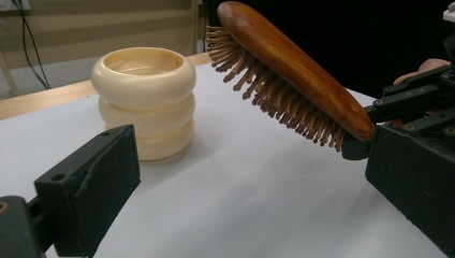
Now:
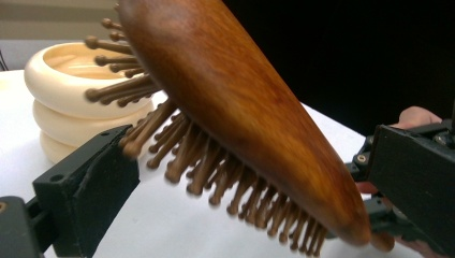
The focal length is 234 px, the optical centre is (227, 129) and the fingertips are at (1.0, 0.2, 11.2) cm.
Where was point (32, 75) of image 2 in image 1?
[97, 78]
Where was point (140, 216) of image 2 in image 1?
[196, 192]
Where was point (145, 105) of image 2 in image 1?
[188, 96]
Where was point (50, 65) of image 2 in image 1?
[110, 68]
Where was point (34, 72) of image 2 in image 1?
[99, 75]
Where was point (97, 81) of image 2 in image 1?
[149, 76]
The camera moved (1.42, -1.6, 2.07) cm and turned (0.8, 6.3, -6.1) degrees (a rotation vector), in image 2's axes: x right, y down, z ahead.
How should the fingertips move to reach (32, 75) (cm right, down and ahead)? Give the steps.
Same point in image 1: (97, 78)
Lens distortion: small
With the camera's turn undone = (97, 78) rotated by (-0.8, -6.3, 6.1) degrees = (68, 62)
Parallax in x = 68 - 32 = 36 px
Pixels from centre = 68 - 227 = -159 px
Depth = (focal length · move right - pixels from centre · move ahead) / parallax = (234 · 1.42 - (-159) · 2.07) / 36 = (332.28 - (-329.13)) / 36 = 661.41 / 36 = 18.4 cm
Right of the camera ≈ -15.5 cm
Down from the camera ≈ -4.2 cm
From the fingertips = (right, down, depth) - fingertips = (-15.5, -4.2, 18.4) - (1.0, 0.2, 11.2) = (-16.5, -4.4, 7.2) cm
Between the fingers? no
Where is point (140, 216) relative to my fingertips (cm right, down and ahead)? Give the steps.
Same point in image 1: (196, 192)
Lens distortion: small
With the camera's turn undone = (196, 192) rotated by (-0.8, -6.3, 6.1) degrees = (162, 192)
Parallax in y = 192 - 216 = -24 px
Pixels from centre = 192 - 129 = 63 px
Depth = (focal length · move down - pixels from centre · move ahead) / parallax = (234 · (-1.6) - 63 · 2.07) / (-24) = (-374.4 - 130.41) / (-24) = -504.81 / (-24) = 21.0 cm
Right of the camera = (x - centre x) · depth / focal length = (140 - 227) · 21.0 / 234 = -7.8 cm
Down from the camera = (y - centre y) · depth / focal length = (216 - 129) · 21.0 / 234 = 7.8 cm
From the fingertips = (right, down, depth) - fingertips = (-7.8, 7.8, 21.0) - (1.0, 0.2, 11.2) = (-8.8, 7.6, 9.8) cm
Between the fingers? no
